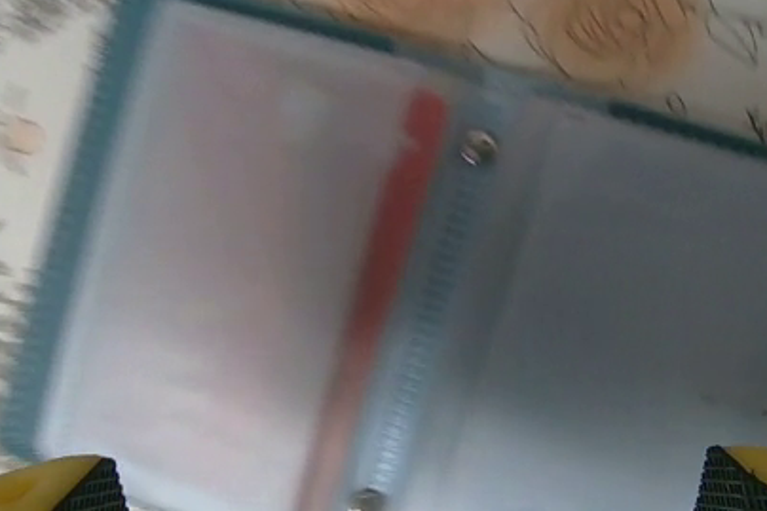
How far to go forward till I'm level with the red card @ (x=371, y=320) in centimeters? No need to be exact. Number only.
4

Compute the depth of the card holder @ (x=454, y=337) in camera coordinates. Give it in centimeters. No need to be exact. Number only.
13

